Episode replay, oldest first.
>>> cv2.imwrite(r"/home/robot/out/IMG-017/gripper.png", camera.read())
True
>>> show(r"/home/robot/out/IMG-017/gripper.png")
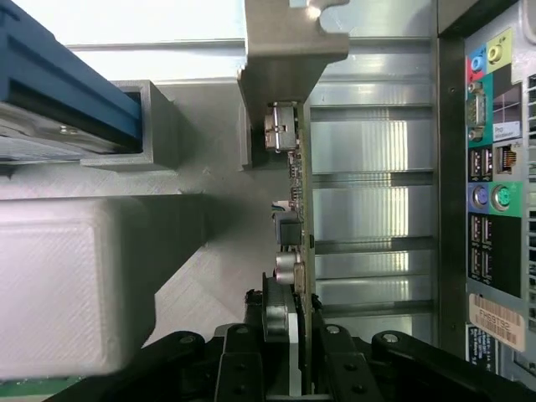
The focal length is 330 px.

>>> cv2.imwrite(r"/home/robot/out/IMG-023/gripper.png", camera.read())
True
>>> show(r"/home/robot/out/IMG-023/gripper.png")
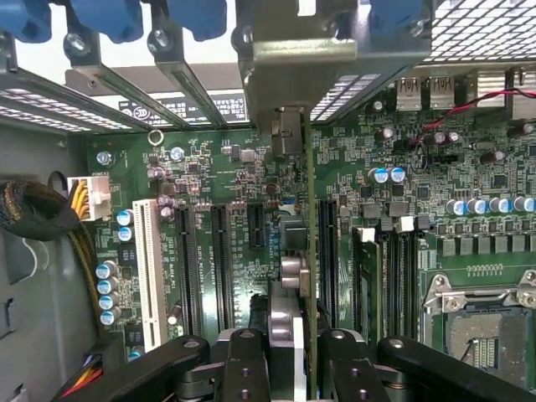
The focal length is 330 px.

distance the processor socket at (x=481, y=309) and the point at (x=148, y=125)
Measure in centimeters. 21.8
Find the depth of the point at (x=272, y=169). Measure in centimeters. 19.0
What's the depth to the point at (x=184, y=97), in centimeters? 11.7
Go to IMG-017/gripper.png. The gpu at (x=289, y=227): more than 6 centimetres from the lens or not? Yep
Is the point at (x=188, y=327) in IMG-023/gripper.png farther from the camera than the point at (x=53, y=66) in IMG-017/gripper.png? Yep
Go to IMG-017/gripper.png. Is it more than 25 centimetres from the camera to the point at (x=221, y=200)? Nope
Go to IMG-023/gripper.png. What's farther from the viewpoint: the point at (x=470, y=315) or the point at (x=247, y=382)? point at (x=470, y=315)
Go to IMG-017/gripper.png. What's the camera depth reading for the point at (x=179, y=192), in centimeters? 19.1
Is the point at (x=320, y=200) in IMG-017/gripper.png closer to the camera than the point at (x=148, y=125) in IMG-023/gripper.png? Nope
